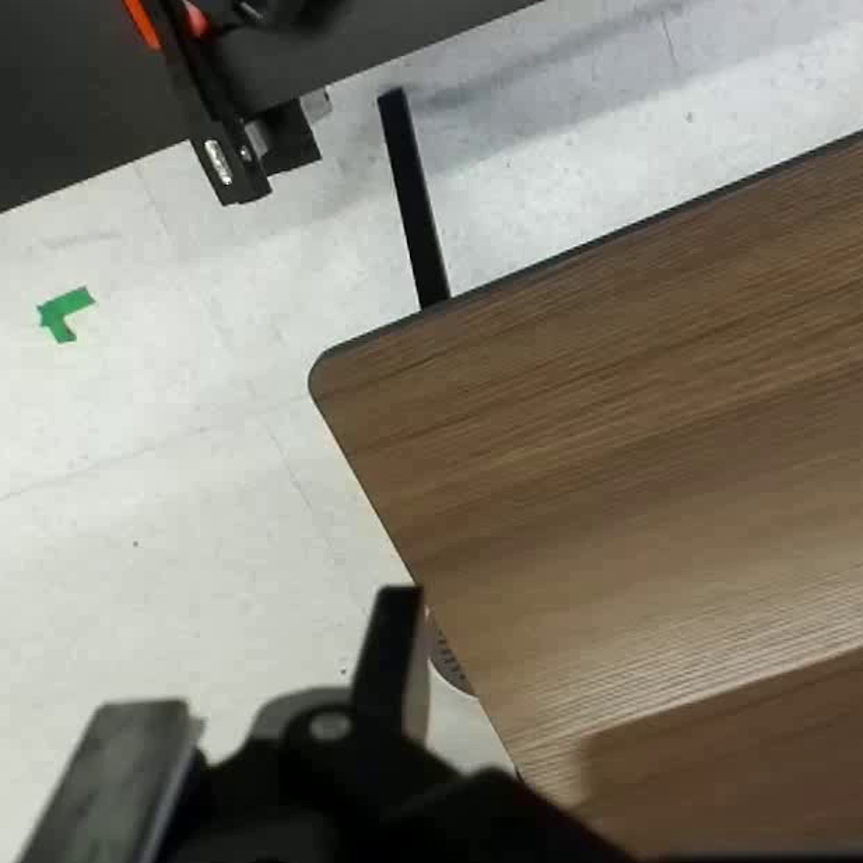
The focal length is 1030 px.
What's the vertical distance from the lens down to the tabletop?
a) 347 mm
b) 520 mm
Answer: b
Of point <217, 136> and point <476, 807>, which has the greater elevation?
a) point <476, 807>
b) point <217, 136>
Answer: a
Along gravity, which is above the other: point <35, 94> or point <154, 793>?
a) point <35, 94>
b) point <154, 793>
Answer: b
